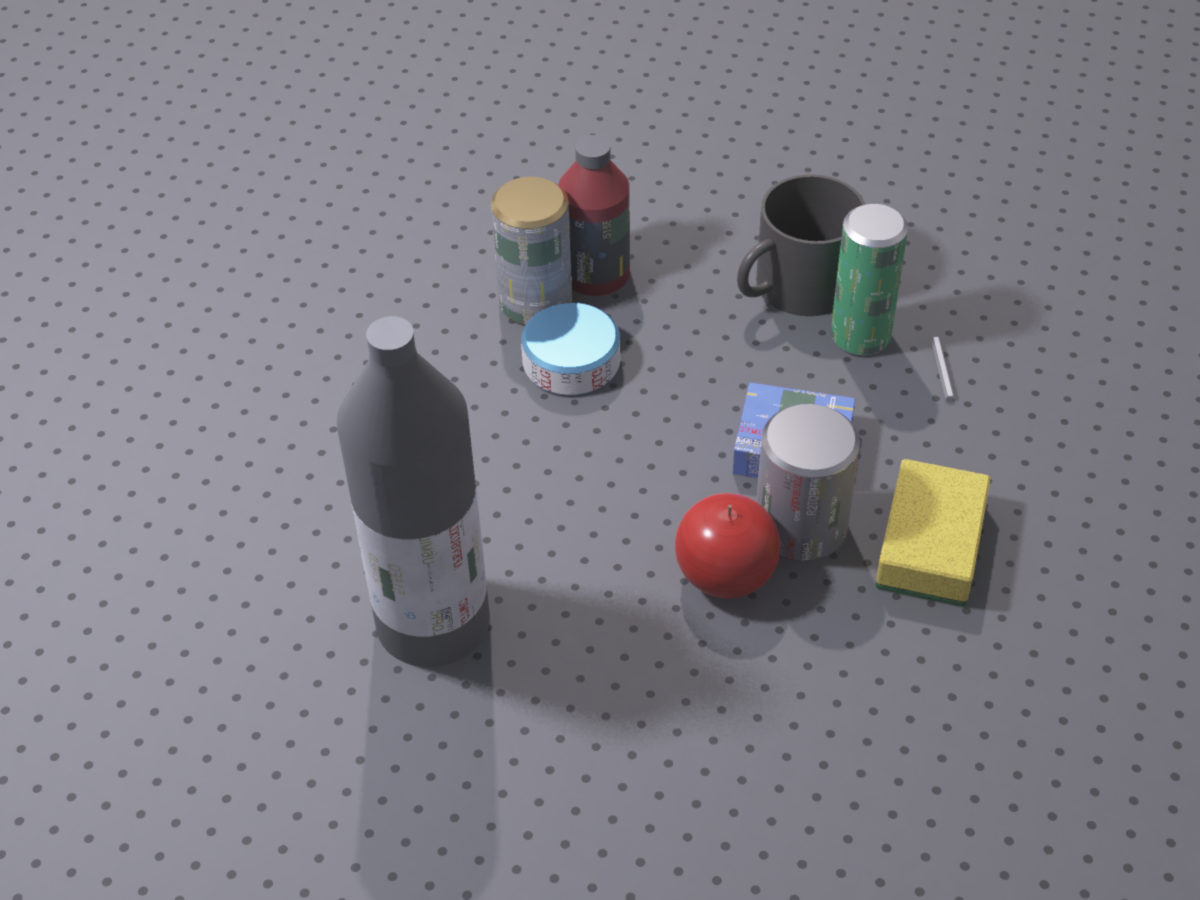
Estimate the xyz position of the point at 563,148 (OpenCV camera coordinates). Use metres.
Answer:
(-0.036, -0.297, 1.717)

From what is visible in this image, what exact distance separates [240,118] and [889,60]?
666 millimetres

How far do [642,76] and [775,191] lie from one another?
1.023ft

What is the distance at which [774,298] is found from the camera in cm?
155.7

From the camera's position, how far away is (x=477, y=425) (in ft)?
4.843

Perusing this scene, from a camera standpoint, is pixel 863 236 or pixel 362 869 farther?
pixel 863 236

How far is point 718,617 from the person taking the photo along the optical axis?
134.1 cm

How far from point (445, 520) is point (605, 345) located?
1.118ft

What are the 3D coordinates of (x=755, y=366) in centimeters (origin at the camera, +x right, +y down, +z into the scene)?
(13.5, -7.3, 151.7)

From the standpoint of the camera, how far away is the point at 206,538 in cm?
140.0

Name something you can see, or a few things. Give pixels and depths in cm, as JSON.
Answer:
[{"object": "can", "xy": [531, 246], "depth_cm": 147.9}]

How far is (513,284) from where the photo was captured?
1.518 meters

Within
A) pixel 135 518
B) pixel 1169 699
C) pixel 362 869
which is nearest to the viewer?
pixel 362 869

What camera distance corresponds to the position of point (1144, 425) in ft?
4.803

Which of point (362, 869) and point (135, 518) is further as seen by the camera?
point (135, 518)

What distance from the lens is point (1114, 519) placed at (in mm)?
1398

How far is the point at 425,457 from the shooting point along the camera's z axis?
1.142 metres

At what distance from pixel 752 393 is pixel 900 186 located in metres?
0.340
